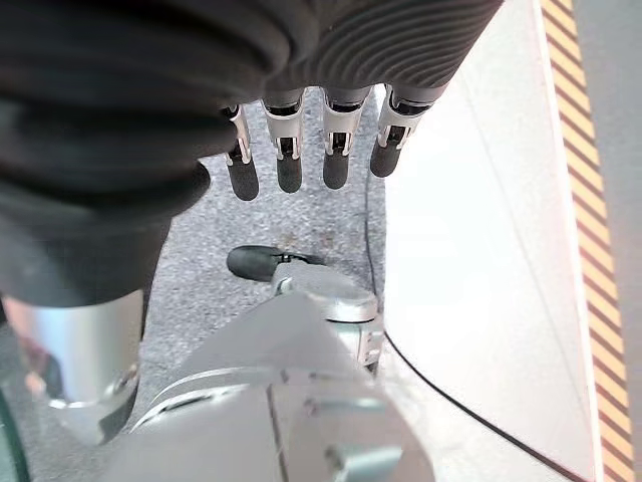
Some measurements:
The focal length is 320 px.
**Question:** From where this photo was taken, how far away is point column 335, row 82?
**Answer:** 9.4 cm

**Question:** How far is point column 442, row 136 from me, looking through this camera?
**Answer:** 69.5 cm

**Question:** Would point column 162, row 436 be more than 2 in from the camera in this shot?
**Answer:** Yes

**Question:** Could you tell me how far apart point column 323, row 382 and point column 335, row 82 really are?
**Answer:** 11.1 cm

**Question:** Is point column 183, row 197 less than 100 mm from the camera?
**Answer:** Yes

